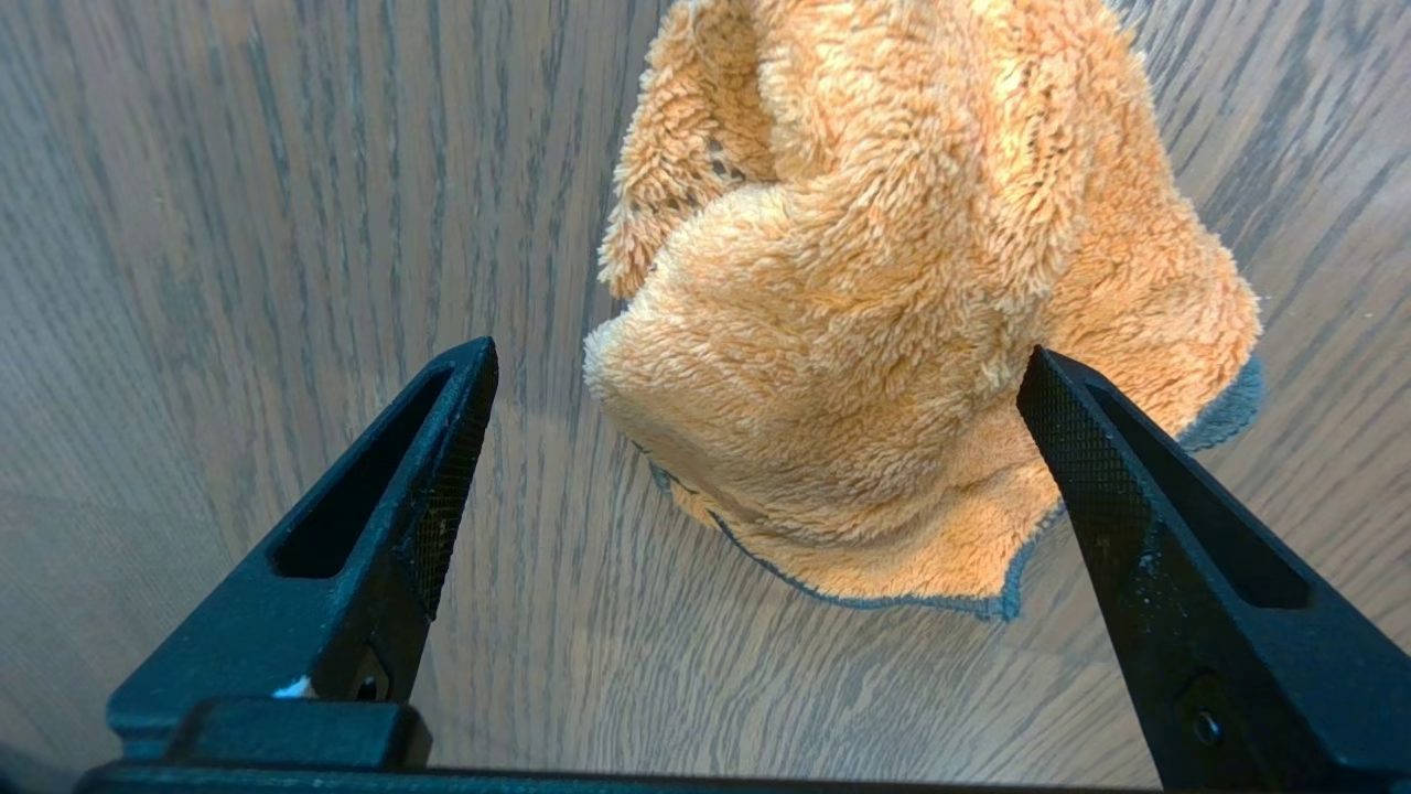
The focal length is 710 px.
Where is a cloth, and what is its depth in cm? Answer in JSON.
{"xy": [881, 275], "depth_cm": 9.5}
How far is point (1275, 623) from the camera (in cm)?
6.9
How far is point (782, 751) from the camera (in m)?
0.283
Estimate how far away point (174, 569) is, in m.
0.243
